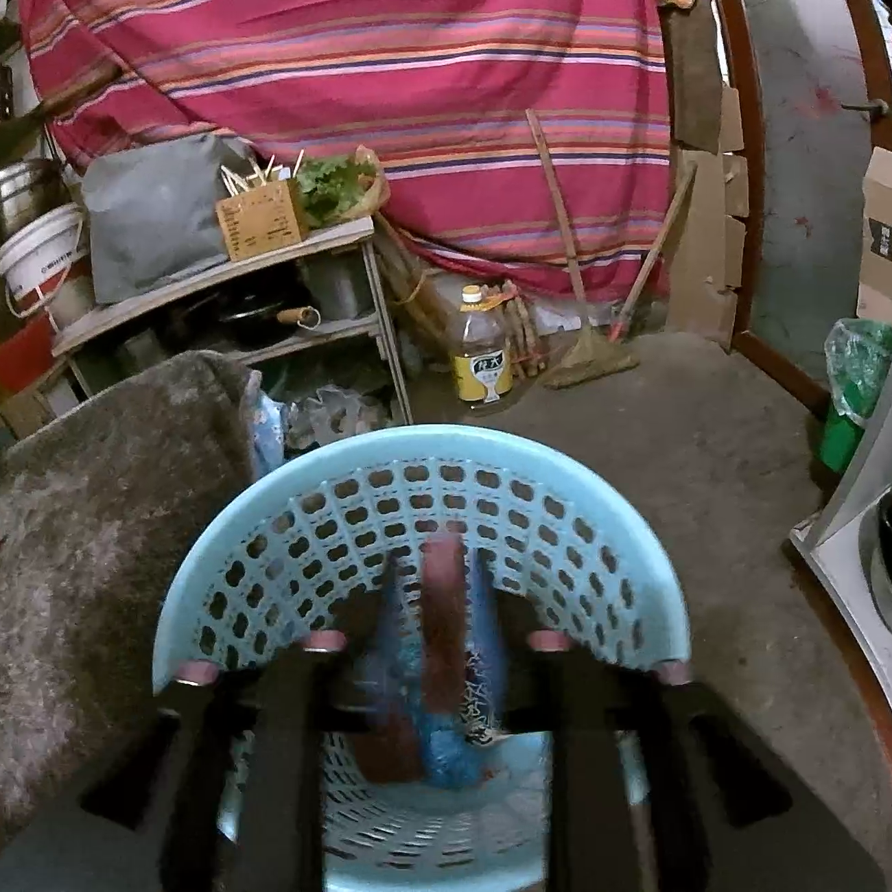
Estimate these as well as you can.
the bottle at x=479, y=333 maximum length - 12.9 inches
the bottle at x=479, y=333 physical width - 5.7 inches
farther target (the bottle at x=479, y=333, the light blue basket at x=307, y=534) - the bottle
